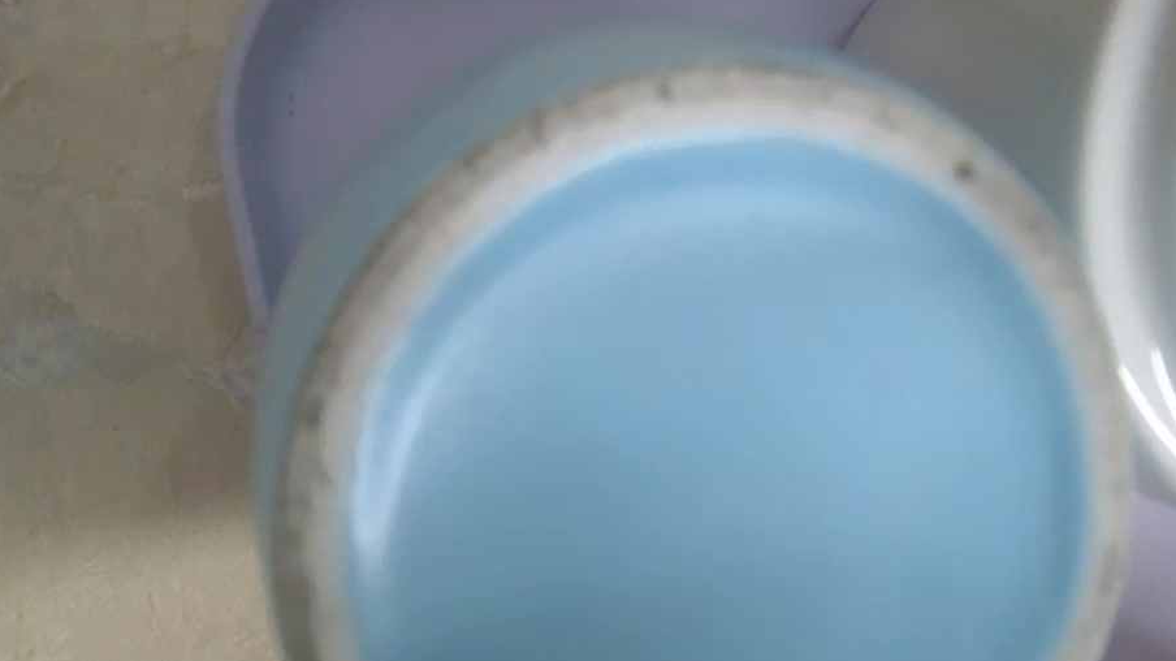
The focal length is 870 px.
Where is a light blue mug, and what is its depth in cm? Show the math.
Position in the image: (691, 448)
Edges: (271, 585), (1113, 377)
Apparent span = √((1113 - 271)² + (585 - 377)²) = 867 px
Actual span ≈ 5.8 cm
Distance = focal length · actual span / apparent span = 870 · 5.8 / 867 = 5.8 cm
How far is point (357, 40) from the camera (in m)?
0.143
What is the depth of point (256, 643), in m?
0.165
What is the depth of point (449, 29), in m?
0.145
